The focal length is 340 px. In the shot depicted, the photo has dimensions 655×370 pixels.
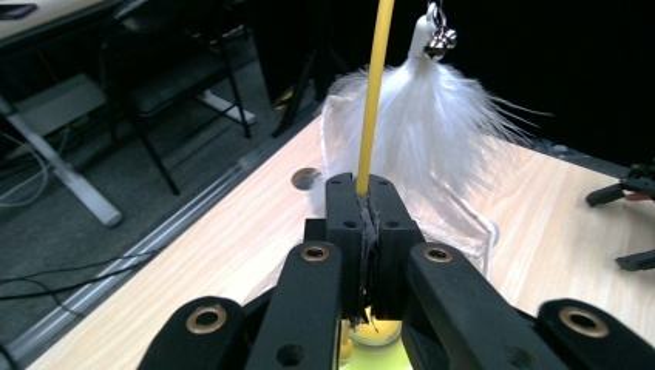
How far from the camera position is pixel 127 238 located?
4.208ft

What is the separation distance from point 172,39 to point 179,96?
0.188 m

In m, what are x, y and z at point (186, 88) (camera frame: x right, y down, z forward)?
(-0.507, -0.348, 1.198)

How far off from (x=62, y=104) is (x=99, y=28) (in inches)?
22.39

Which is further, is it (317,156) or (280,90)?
(280,90)

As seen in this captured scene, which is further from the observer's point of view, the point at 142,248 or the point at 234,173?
the point at 234,173

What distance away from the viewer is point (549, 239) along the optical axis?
0.436m

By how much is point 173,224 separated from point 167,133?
0.605 metres

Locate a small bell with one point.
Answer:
(437, 42)

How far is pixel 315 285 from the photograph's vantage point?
6.2cm

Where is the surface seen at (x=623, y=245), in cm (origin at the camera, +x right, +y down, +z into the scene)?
(37.6, 7.7, 42.3)

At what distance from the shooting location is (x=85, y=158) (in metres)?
1.616

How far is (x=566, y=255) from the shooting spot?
0.419m

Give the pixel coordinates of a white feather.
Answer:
[433,131]

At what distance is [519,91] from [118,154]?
1.690 meters

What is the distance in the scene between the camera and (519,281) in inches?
15.79

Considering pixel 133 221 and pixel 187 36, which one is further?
pixel 133 221

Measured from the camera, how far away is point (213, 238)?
47.7cm

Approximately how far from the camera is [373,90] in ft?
0.297
